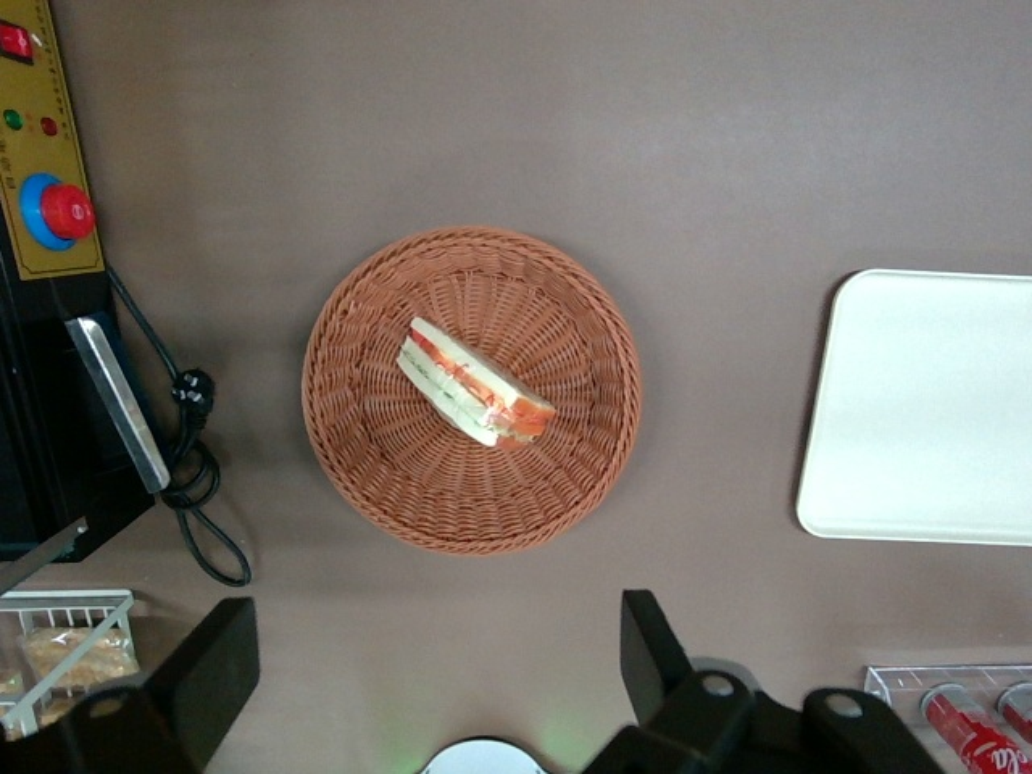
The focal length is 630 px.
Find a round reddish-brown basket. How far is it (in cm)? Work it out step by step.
Position in the image: (363, 468)
Edge pixels: (302, 391), (640, 391)
Apparent size = 640 - 302 = 338 px
True size ≈ 29.0 cm
Distance = focal length × true size / apparent size = 630 × 29.0 / 338 = 54.1 cm
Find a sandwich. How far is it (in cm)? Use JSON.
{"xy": [471, 389], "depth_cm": 48.7}
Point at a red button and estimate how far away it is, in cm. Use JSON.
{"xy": [49, 194], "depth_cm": 45.8}
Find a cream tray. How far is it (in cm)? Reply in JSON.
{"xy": [927, 405], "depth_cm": 59.0}
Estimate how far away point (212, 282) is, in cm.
56.6
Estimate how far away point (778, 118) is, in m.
0.53
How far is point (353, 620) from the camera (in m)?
0.66
